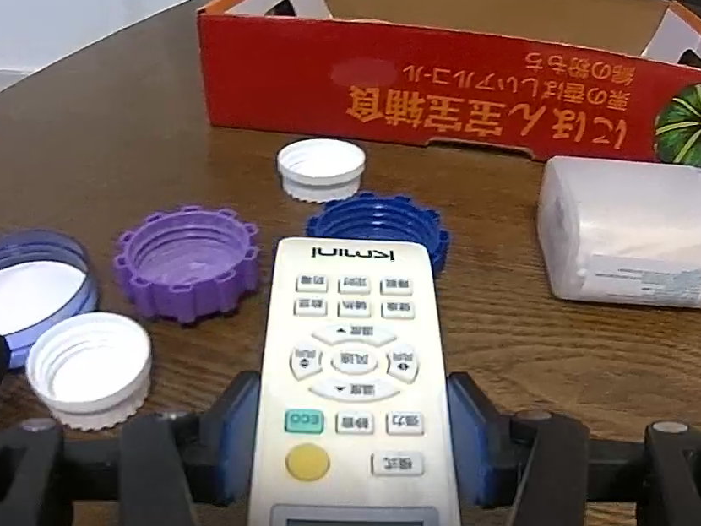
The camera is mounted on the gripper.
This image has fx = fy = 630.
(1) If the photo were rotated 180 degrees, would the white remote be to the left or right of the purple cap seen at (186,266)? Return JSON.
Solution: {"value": "left"}
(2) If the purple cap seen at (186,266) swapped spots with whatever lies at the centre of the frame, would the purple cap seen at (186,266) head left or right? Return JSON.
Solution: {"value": "right"}
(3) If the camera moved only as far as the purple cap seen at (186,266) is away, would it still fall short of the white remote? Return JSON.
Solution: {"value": "no"}
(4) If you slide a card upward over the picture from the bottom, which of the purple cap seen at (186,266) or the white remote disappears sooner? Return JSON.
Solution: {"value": "the white remote"}
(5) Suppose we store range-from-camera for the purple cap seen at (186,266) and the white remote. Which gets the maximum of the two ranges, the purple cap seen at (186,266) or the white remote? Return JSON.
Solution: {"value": "the purple cap"}
